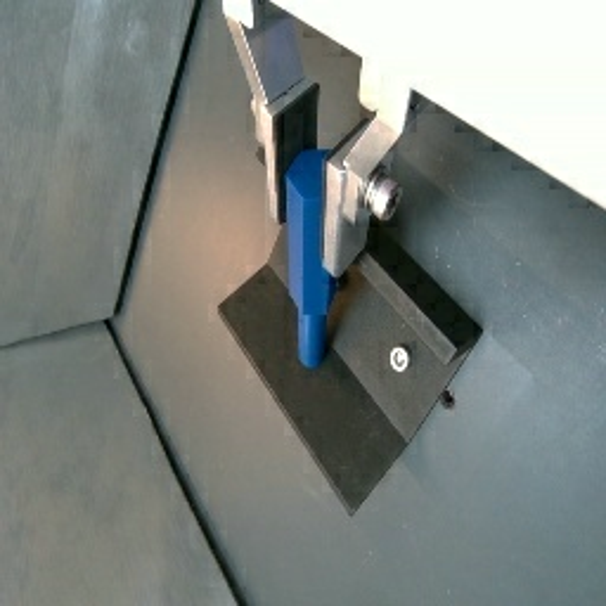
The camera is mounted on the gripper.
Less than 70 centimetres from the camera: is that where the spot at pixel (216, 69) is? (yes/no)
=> Yes
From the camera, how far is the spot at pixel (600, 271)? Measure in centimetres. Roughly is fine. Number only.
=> 15
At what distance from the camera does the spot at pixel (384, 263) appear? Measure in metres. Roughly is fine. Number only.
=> 0.16
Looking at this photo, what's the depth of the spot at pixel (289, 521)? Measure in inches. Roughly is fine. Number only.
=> 10
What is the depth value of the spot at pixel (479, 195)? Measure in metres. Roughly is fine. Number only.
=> 0.17
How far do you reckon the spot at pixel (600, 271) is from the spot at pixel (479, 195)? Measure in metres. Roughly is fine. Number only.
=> 0.05
